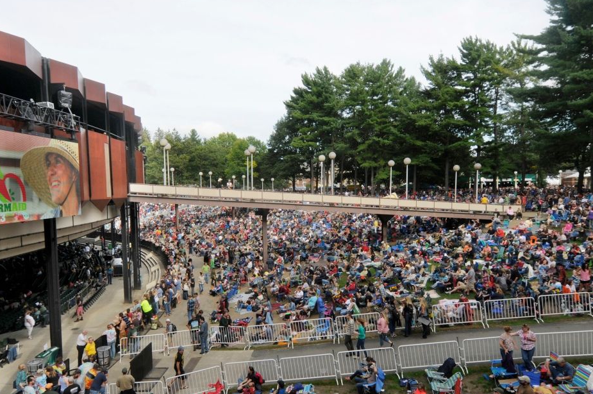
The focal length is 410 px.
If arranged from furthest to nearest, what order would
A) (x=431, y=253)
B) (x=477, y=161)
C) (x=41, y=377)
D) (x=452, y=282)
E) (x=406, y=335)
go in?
(x=477, y=161) → (x=431, y=253) → (x=452, y=282) → (x=406, y=335) → (x=41, y=377)

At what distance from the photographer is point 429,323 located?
1365 cm

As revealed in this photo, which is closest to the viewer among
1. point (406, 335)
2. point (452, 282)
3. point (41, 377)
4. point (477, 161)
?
point (41, 377)

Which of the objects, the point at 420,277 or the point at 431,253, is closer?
the point at 420,277

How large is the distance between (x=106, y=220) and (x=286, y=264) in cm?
1232

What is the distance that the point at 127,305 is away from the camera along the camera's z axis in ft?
82.2

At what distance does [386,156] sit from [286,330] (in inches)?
1302

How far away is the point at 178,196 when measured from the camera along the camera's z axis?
100.0 ft

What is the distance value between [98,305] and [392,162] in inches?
930

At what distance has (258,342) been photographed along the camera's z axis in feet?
50.3

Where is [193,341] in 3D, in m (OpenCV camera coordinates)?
(-4.07, 5.67, 15.82)

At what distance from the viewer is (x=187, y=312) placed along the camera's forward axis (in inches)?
791

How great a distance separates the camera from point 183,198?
100 feet

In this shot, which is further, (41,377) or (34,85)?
(34,85)

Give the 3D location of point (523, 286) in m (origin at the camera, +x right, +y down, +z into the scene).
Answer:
(8.17, 3.24, 14.96)

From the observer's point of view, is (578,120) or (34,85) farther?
(578,120)

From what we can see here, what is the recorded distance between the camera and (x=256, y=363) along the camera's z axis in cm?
1261

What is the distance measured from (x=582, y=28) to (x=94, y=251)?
137ft

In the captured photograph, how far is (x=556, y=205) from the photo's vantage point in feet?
98.7

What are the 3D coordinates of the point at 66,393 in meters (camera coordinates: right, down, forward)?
(-5.89, 5.03, 10.16)

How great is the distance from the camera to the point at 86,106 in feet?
70.2

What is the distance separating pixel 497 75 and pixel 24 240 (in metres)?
40.8

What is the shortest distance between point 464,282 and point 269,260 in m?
14.9
